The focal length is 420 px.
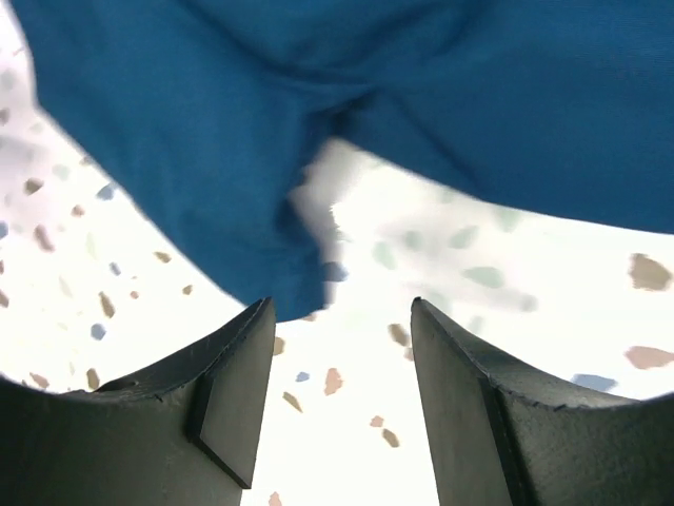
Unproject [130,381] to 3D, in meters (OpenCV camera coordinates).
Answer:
(-0.040, 0.023, 0.076)

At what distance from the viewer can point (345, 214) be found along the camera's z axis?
203 mm

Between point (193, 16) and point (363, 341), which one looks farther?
point (363, 341)

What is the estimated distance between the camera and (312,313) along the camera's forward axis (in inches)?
8.93

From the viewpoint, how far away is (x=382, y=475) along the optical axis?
0.805ft

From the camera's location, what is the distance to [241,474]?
0.104 metres

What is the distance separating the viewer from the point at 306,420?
25.1 centimetres

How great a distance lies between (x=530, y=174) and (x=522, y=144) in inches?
0.49

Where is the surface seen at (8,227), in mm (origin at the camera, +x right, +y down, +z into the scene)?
(-234, -23, 285)

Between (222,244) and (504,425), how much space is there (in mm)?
178

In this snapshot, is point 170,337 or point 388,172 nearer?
point 388,172

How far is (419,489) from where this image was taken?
24.0 centimetres

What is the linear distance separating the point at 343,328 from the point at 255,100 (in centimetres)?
12.1

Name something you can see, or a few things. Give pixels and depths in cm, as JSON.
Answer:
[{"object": "cloth", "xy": [211, 158], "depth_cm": 19.6}]

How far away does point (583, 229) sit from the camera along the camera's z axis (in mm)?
172

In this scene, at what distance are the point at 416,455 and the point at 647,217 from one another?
0.546 ft

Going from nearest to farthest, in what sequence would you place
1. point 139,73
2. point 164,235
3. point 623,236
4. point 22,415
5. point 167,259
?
1. point 22,415
2. point 623,236
3. point 139,73
4. point 164,235
5. point 167,259

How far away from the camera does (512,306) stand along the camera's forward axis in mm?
191
